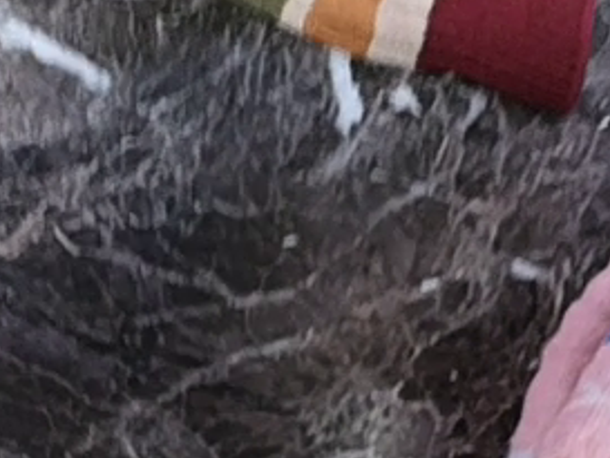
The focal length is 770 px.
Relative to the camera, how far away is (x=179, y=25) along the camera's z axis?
0.559 feet

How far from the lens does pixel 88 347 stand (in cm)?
15.2

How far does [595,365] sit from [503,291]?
41 mm

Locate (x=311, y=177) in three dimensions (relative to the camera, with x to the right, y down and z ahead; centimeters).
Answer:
(0.1, -1.1, 16.7)

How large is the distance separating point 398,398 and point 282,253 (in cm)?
3.9

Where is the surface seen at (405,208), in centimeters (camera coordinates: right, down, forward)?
(2.2, -0.4, 16.9)

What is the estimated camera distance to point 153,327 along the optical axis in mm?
155

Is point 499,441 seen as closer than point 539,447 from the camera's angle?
No

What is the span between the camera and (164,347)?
0.506 feet

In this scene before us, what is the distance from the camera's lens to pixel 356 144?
0.559 feet

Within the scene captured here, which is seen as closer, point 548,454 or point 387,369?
point 548,454

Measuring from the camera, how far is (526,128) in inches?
7.02

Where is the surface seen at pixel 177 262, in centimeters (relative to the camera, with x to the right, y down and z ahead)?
(-2.7, 0.7, 15.9)

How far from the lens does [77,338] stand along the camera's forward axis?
152mm

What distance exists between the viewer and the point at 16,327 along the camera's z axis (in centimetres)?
15.0

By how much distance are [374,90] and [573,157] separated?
0.169 ft

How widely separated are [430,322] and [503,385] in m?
0.022

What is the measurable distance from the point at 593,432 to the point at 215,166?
9.4 cm

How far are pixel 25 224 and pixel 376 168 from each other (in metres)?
0.077

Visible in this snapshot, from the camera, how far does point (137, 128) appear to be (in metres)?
0.164

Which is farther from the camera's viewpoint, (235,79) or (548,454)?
(235,79)
